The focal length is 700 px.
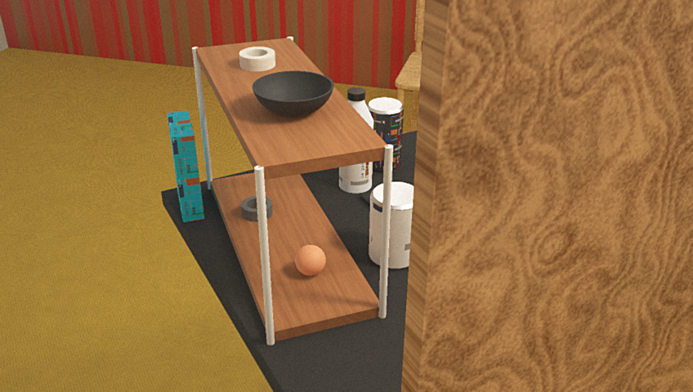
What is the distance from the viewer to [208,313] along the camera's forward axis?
238.1cm

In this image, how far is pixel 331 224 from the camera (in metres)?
1.135

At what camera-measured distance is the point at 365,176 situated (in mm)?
1209

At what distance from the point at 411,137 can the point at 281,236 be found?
0.440 metres

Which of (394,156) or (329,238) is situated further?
(394,156)

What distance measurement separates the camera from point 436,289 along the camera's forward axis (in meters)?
0.436

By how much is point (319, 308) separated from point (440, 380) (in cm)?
46.1

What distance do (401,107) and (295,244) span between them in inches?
13.32

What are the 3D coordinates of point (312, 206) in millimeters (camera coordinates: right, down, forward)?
(-55, 17, 1151)

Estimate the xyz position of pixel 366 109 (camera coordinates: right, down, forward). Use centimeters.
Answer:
(3.3, -14.2, 116.2)

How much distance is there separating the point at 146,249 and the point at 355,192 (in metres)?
1.686

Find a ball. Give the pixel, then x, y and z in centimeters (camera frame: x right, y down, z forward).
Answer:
(310,260), at (-5.0, 8.8, 96.5)

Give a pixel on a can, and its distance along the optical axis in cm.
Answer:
[396,224], 98.7 cm

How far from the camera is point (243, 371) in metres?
2.147

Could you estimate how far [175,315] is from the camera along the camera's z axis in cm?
236.9

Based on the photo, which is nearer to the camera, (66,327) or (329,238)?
(329,238)

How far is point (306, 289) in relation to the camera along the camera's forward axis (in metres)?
0.965

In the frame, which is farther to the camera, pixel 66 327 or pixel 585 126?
pixel 66 327

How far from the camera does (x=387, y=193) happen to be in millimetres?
840
